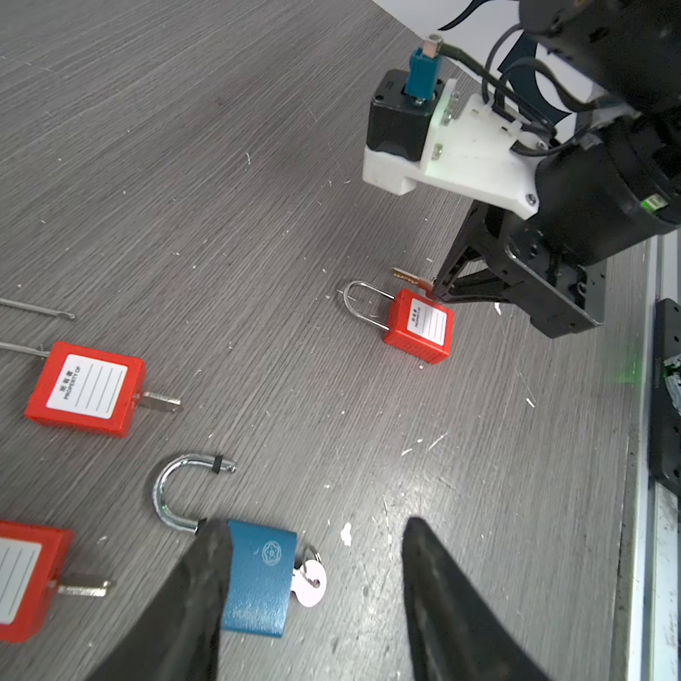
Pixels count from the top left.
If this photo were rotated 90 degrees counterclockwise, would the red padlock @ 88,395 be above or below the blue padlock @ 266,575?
below
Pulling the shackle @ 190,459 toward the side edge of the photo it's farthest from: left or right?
right
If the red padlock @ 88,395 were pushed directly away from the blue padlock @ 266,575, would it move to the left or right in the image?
left
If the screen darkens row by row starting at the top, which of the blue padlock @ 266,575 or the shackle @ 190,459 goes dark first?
the shackle
